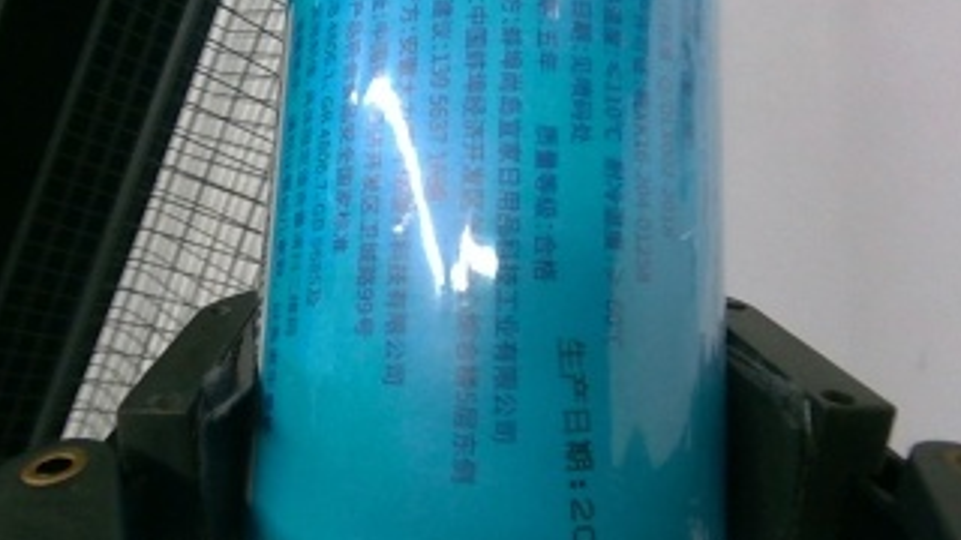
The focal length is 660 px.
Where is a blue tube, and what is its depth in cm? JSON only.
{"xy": [488, 487], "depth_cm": 6.1}
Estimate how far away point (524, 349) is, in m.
0.062
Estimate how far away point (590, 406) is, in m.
0.062
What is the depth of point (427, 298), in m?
0.063
